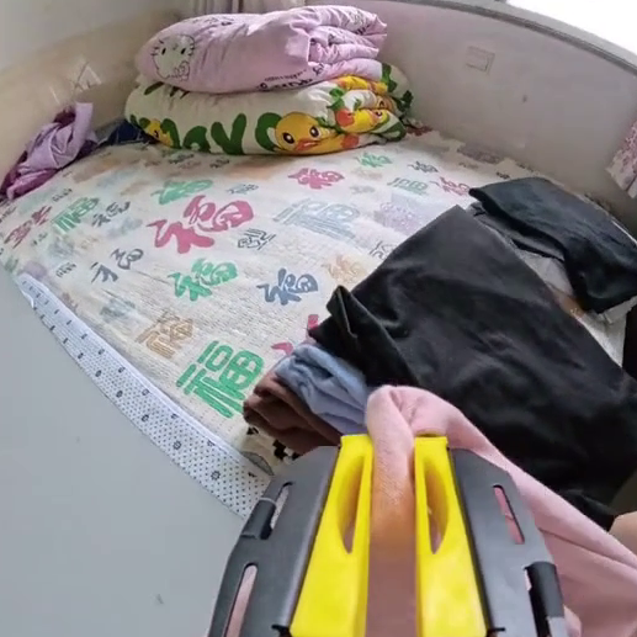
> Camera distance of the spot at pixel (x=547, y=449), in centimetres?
About 27.7 cm from the camera.
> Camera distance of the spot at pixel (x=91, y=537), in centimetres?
About 29.4 cm from the camera.
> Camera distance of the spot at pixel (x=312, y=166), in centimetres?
About 100.7 cm from the camera.
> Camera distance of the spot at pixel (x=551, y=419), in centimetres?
About 28.8 cm from the camera.
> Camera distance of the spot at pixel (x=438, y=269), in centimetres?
About 38.2 cm from the camera.
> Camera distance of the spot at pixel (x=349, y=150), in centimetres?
About 112.6 cm from the camera.
